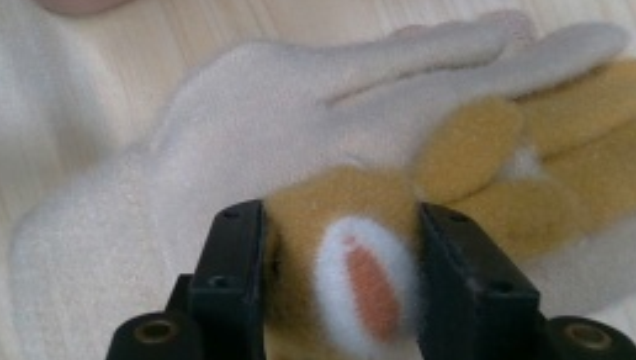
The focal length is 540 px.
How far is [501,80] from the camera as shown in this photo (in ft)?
0.335

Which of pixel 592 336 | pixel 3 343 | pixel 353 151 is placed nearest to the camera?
pixel 592 336

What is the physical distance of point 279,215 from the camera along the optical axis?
0.081 metres

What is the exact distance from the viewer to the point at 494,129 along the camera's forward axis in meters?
0.093

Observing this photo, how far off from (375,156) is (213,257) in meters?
0.037

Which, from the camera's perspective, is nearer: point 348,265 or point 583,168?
point 348,265

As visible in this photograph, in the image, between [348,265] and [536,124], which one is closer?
[348,265]

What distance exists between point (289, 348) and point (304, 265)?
0.014 meters

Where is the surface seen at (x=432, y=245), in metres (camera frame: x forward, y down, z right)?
(0.078, 0.009, 0.016)

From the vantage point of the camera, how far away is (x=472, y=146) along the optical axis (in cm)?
9.2

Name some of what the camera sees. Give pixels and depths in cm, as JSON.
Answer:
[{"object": "cream glove", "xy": [257, 131], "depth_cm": 10.0}, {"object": "mustard-yellow fuzzy glove", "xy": [553, 141], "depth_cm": 9.9}]

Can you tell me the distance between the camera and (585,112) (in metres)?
0.101

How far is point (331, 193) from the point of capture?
8.1 centimetres

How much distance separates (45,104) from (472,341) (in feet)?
0.615

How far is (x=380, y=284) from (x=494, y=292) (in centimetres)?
1.6

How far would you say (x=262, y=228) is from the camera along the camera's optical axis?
0.260 ft

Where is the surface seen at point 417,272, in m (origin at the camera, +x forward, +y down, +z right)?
(0.079, 0.014, 0.014)

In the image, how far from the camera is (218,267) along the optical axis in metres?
0.067
